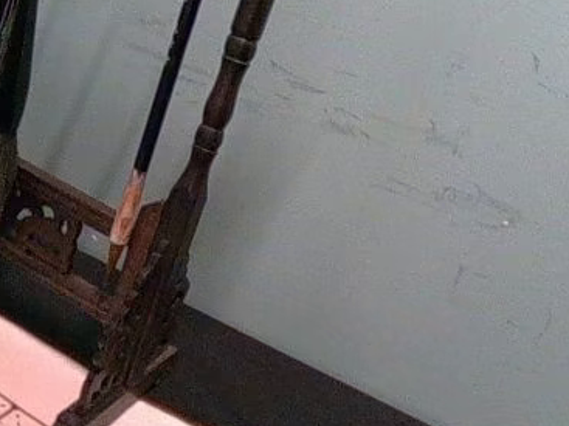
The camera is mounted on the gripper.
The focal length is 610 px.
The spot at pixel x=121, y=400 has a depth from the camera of 30.7 centimetres.
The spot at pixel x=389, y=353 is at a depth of 41.6 centimetres.
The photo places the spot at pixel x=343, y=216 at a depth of 40.4 centimetres.
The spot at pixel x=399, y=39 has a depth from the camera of 37.2 centimetres.
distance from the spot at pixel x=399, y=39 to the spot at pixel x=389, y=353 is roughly 20.4 centimetres
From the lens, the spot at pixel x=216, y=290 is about 43.8 centimetres away.
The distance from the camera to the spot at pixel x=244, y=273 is 43.1 centimetres.
